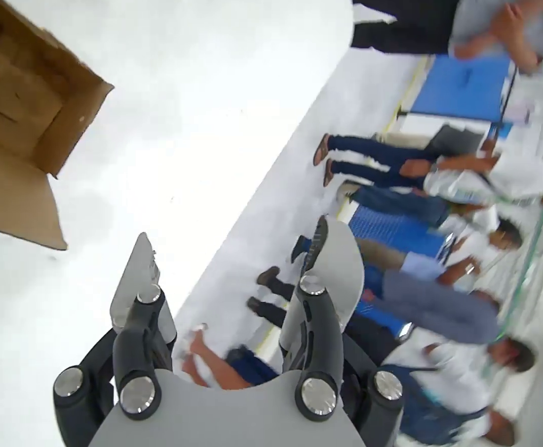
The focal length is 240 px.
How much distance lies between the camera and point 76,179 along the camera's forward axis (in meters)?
0.229

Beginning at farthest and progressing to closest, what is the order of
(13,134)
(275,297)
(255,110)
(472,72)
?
(472,72) → (275,297) → (255,110) → (13,134)

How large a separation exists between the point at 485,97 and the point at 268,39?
3864mm

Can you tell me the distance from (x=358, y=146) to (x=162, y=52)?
5.886 feet

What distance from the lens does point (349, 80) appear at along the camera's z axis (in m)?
2.037

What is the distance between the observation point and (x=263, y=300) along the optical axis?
2164mm

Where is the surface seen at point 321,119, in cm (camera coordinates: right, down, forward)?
(36.2, -77.7, 189.4)

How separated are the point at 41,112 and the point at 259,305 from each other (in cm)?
189.1

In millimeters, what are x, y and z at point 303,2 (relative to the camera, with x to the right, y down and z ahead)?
(53, -369, 409)

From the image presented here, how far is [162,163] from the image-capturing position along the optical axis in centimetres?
30.3

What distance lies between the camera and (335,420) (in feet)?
0.182

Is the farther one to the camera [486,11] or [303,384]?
[486,11]

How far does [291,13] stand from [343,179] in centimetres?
235.8

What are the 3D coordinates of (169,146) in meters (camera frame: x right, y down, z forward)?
(-0.132, -0.097, 0.303)

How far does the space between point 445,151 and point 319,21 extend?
1.446 metres

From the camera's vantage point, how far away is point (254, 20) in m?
0.343

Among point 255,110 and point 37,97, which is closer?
point 37,97

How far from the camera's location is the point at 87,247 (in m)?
0.259

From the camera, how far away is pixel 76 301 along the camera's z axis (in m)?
0.266

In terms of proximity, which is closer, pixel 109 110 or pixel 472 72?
pixel 109 110

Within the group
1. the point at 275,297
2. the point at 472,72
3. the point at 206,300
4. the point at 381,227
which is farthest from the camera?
the point at 472,72

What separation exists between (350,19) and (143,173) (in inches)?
22.11

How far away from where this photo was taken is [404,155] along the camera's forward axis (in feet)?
5.526
